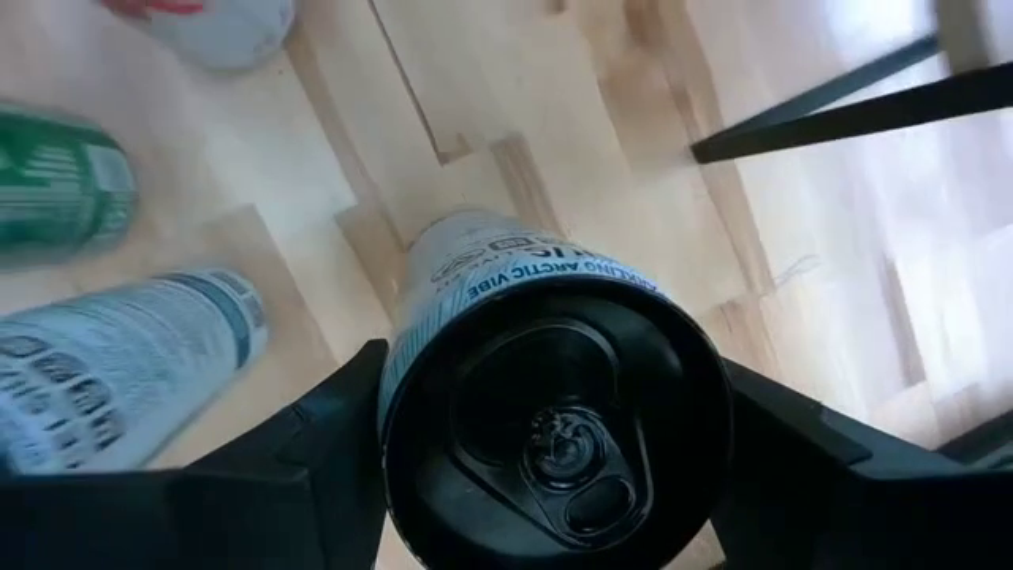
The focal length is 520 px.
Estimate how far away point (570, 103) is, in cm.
25.5
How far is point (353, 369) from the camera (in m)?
0.09
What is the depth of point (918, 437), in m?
0.32
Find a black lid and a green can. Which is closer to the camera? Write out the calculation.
Black lid: at (557, 434), depth: about 7.8 cm
Green can: at (68, 189), depth: about 18.0 cm
Comparison: 7.8 < 18.0
Closer to the camera: black lid
